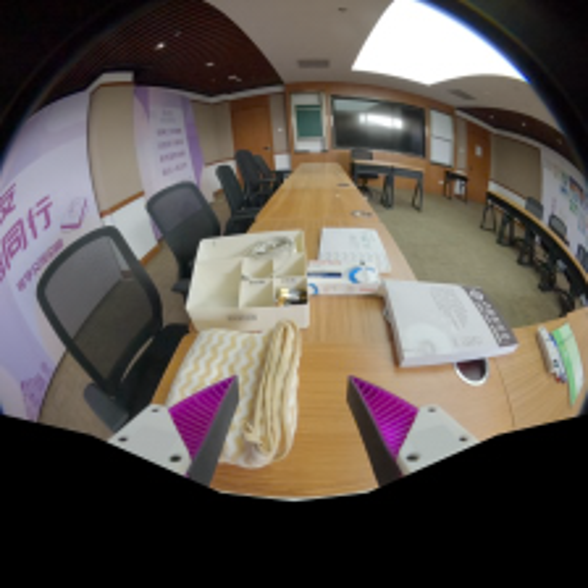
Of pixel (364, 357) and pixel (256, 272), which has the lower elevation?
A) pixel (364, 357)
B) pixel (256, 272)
A
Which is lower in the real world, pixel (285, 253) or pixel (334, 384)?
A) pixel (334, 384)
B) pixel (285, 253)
A
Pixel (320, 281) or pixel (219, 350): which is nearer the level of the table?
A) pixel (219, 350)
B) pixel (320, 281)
B
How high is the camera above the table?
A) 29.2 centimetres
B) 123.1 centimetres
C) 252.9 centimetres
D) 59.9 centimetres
A
